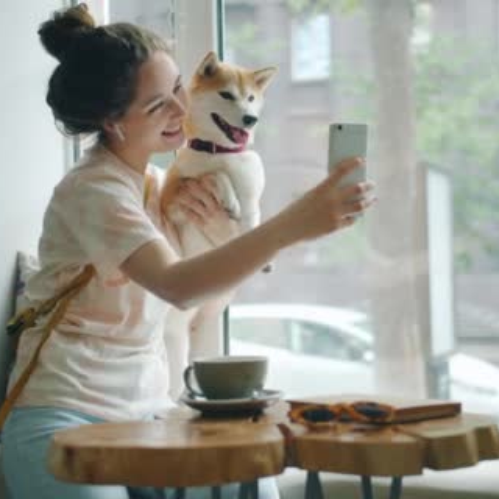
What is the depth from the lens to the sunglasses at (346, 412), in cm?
131.9
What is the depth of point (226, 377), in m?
1.427
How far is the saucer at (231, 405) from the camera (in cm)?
140.1
